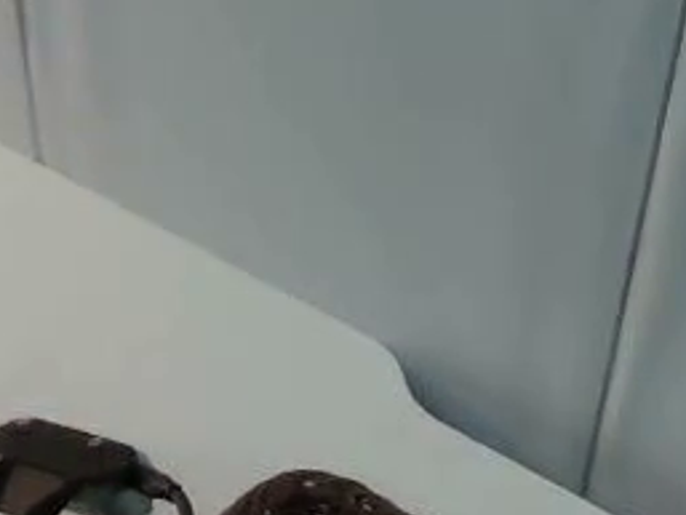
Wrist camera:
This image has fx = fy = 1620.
Find the depth of the point at (x=214, y=481).
(A) 56.3 cm (B) 88.7 cm (C) 22.7 cm (D) 35.7 cm
B
Find the distance between the point at (x=44, y=396) and the camera.
(A) 31.6 cm (B) 54.2 cm (C) 93.0 cm (D) 18.4 cm
C
Which is more close to camera, the point at (x=673, y=116) or the point at (x=172, y=318)?
(A) the point at (x=172, y=318) (B) the point at (x=673, y=116)
B
Is the point at (x=393, y=425) farther from the camera than the point at (x=465, y=44), or is it the other way around?
(A) the point at (x=393, y=425) (B) the point at (x=465, y=44)
A
what is distance of the point at (x=545, y=220) to the camera
(A) 80.2 cm (B) 161.5 cm (C) 19.8 cm (D) 39.9 cm
A
Estimate the distance that separates the point at (x=44, y=396) and the point at (x=172, y=318).
(A) 2.8 cm (B) 5.1 cm (C) 9.2 cm (D) 16.7 cm
C
